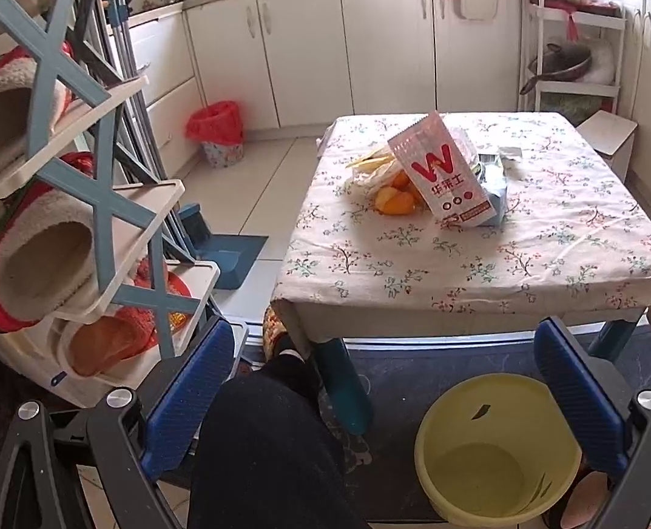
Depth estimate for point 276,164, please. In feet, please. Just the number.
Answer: 5.1
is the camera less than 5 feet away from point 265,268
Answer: Yes.
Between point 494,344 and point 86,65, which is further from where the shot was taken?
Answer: point 494,344
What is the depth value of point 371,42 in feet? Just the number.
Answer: 4.3
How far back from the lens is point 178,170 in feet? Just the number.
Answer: 5.0
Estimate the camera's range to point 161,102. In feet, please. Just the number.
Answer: 4.4
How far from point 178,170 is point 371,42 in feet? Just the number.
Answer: 3.2
